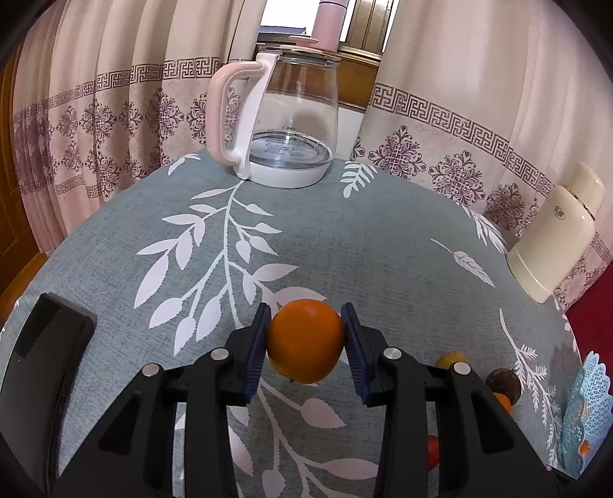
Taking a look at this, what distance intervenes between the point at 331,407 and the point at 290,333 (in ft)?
0.230

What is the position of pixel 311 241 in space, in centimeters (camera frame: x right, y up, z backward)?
(0.7, 0.9, -23.2)

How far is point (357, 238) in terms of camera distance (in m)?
0.251

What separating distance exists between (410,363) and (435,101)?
0.491m

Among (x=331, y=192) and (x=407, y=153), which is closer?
(x=331, y=192)

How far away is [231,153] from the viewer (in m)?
0.270

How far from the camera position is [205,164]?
0.311m

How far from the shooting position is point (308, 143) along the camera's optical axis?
0.294 metres

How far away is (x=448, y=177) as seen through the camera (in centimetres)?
43.4

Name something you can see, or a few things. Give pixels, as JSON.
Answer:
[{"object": "glass kettle", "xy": [284, 126]}, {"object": "cream thermos", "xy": [556, 245]}]

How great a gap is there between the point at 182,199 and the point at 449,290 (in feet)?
1.023

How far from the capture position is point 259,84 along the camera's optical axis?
219mm

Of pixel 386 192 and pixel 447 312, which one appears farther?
pixel 386 192

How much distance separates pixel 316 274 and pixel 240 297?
0.223ft

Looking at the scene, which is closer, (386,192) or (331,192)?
(331,192)

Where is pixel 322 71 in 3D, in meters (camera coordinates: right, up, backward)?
(0.023, 0.223, -0.229)

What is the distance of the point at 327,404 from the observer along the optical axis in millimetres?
124

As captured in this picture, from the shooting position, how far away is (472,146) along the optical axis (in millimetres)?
368
